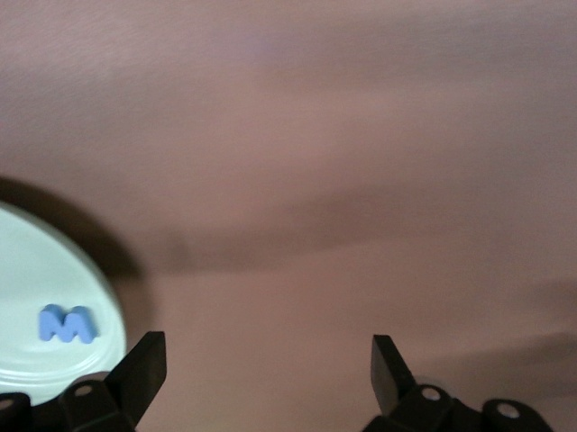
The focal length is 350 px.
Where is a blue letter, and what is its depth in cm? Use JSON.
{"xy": [59, 323], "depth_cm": 25.5}
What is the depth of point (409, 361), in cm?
29.9
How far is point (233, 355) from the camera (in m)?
0.29
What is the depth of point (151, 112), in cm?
20.1
